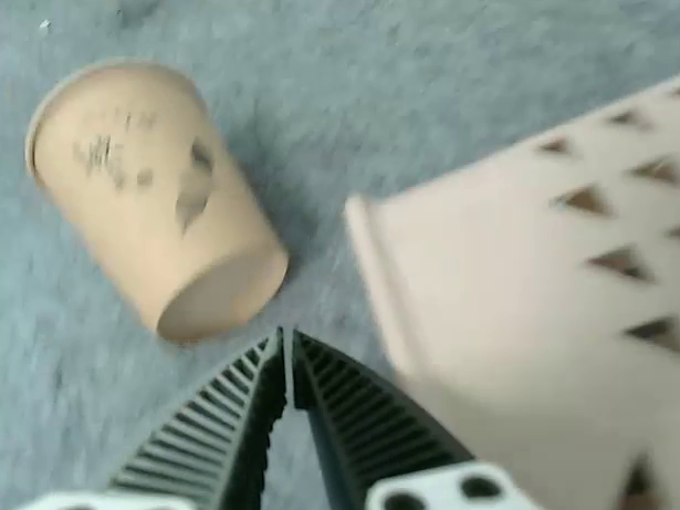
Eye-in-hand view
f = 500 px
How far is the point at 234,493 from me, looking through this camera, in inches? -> Its depth is about 3.1 inches.
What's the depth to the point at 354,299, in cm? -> I'd say 19.8 centimeters.
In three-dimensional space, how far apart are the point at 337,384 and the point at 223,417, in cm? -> I'd say 2.3 centimeters.
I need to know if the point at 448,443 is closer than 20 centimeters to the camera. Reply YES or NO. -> YES
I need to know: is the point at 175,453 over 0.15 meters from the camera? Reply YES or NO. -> NO
